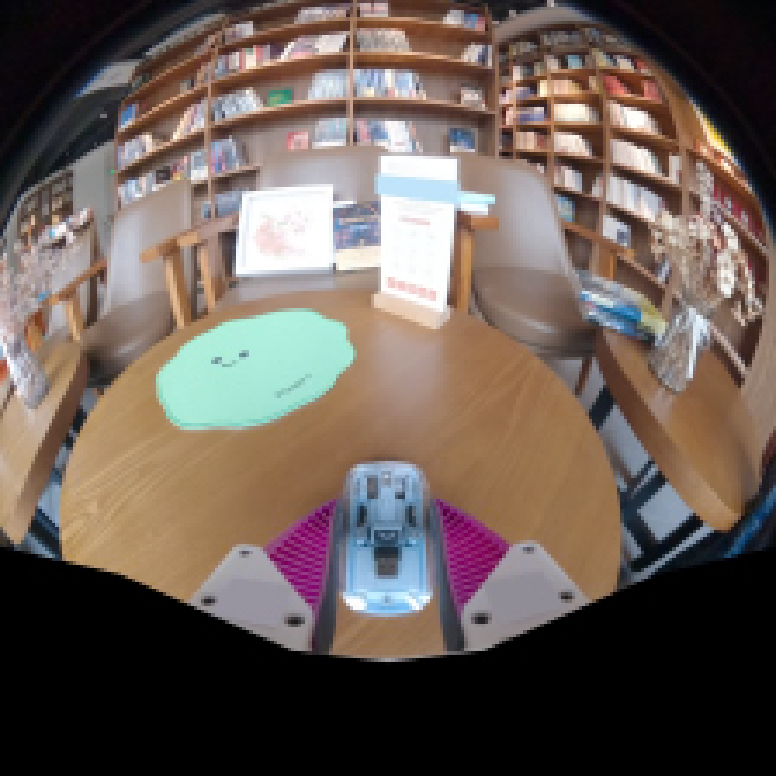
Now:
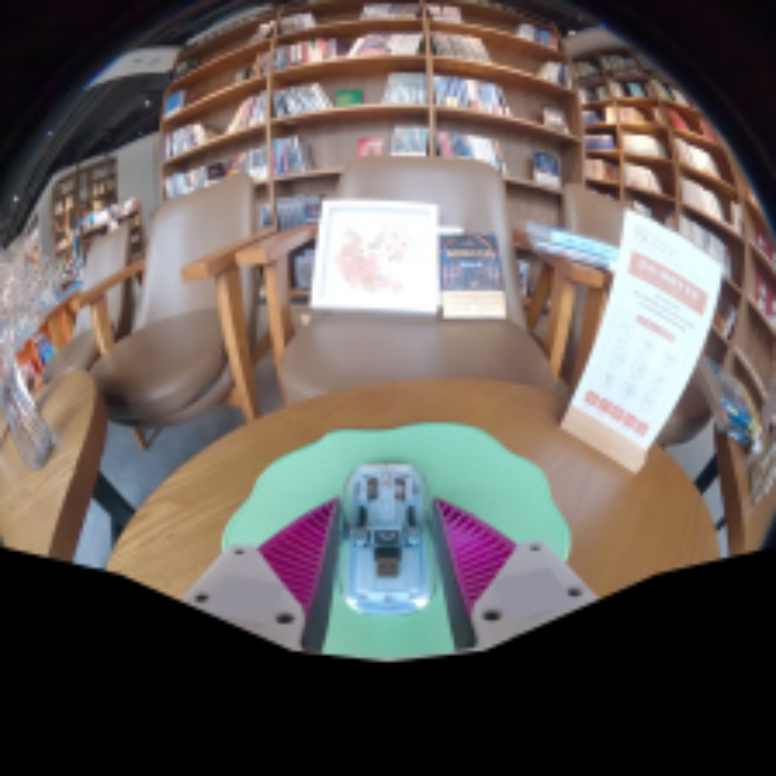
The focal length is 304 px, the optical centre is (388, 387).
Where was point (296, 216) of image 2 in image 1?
[232, 207]
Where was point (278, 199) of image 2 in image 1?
[217, 194]
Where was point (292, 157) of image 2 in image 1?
[228, 156]
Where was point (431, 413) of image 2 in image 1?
[284, 307]
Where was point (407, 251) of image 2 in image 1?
[308, 223]
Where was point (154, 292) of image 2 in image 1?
[115, 284]
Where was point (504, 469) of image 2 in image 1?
[319, 326]
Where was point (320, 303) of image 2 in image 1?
[242, 271]
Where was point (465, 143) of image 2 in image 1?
[382, 128]
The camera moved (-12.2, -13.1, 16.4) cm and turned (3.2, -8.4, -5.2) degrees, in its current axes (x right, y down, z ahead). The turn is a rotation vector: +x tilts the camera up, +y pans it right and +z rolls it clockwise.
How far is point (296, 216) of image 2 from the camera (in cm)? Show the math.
Same point in image 1: (232, 207)
Lens distortion: too large to triangulate
Depth: about 150.8 cm
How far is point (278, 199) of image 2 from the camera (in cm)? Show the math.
Same point in image 1: (217, 194)
Lens distortion: too large to triangulate
Depth: about 146.0 cm
